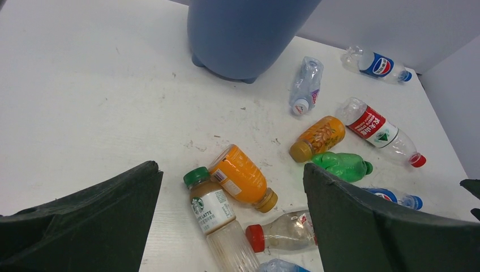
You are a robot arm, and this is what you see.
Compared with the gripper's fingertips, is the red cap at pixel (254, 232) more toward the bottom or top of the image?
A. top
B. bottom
B.
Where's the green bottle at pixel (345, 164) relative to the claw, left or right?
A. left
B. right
B.
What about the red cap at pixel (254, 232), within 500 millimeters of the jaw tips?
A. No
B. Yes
B.
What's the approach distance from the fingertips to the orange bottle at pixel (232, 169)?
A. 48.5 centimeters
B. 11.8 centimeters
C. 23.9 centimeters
B.
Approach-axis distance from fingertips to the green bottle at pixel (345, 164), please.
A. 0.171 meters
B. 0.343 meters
A.
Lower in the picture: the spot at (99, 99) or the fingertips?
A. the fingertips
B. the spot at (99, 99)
A.
